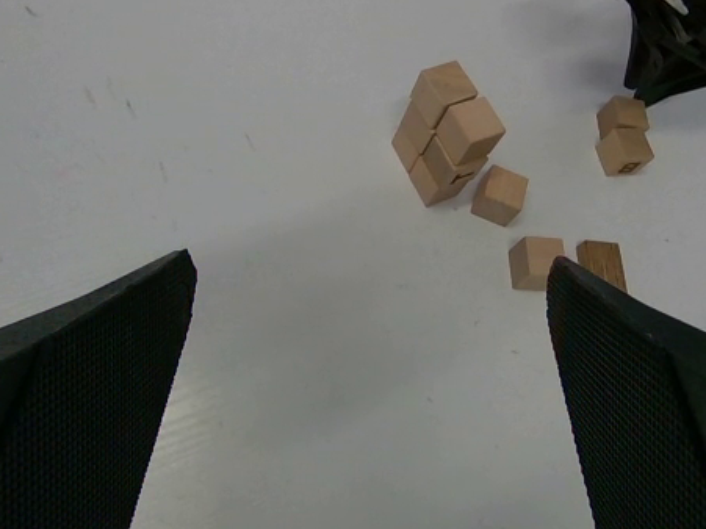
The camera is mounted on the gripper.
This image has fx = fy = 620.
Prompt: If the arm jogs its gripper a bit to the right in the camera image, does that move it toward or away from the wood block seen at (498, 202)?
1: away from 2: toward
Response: 2

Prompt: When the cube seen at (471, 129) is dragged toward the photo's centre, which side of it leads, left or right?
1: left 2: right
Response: 1

